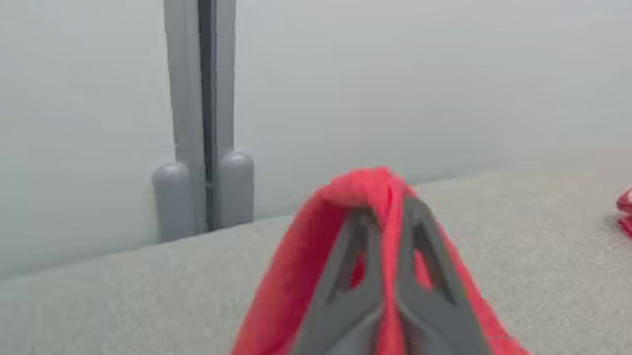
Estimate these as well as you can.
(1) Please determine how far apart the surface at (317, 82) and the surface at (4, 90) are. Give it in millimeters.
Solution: About 301 millimeters apart.
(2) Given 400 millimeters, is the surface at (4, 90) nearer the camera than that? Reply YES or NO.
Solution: NO.
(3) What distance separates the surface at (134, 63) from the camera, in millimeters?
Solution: It's 578 millimeters away.
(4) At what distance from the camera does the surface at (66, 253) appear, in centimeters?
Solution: Roughly 66.0 centimeters.
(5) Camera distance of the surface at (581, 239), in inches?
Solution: The surface at (581, 239) sits about 16.6 inches away.
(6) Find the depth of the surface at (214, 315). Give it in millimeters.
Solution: I'd estimate 359 millimeters.
